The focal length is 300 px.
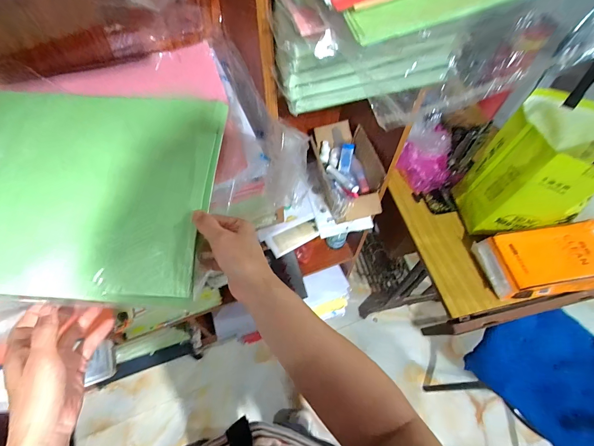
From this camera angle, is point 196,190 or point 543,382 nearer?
point 196,190

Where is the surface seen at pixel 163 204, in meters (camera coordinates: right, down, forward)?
(-0.164, -0.022, 0.371)

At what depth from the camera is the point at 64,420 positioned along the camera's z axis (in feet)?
0.957

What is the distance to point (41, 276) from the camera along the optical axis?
0.326 m

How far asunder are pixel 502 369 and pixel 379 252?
2.253ft

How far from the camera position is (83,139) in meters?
0.408

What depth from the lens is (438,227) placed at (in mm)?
789

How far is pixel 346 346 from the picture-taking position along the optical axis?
307 millimetres

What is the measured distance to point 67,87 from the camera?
1.599 feet

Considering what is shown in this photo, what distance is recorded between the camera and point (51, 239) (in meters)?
0.342

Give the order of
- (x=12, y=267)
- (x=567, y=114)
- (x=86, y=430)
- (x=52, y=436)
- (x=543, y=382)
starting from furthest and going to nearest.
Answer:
(x=86, y=430) > (x=543, y=382) > (x=567, y=114) > (x=12, y=267) > (x=52, y=436)

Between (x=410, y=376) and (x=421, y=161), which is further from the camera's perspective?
(x=410, y=376)

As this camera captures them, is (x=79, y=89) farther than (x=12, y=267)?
Yes

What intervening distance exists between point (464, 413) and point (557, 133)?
3.471 feet

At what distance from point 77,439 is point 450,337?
151.8 centimetres

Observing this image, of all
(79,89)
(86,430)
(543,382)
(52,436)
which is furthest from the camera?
(86,430)

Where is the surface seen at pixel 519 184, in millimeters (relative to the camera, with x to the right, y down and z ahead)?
(457, -78, 622)

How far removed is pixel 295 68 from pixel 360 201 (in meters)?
0.463

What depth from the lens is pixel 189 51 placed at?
535mm

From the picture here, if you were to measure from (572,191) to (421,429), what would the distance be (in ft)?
1.870

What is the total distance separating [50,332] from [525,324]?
1177mm

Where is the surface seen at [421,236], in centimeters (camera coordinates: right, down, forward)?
(31.3, 3.5, 76.2)

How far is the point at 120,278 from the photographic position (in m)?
0.338
